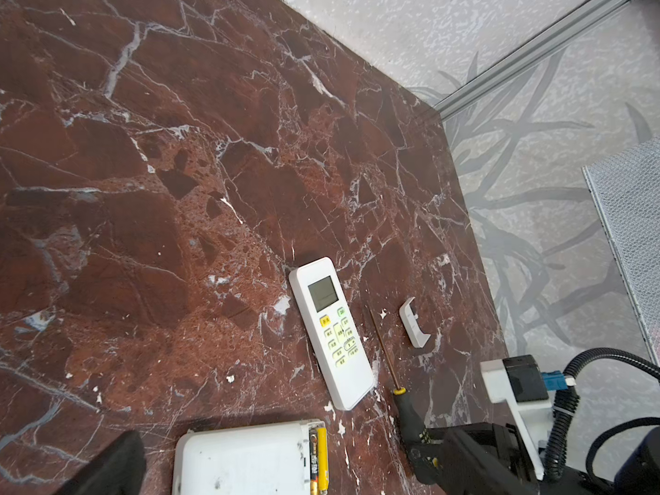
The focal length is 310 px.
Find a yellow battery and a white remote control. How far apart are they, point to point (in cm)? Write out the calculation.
Yellow battery: pixel (320, 431), depth ~ 26.4 cm
White remote control: pixel (324, 309), depth ~ 29.6 cm
Gap across the image ~ 9.3 cm
Depth gap = 29.6 - 26.4 = 3.2 cm
Total distance = sqrt(gap across the image**2 + depth gap**2) = sqrt(9.3**2 + 3.2**2) = 9.8 cm
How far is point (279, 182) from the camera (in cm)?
32.2
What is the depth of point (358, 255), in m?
0.38
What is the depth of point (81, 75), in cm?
21.9
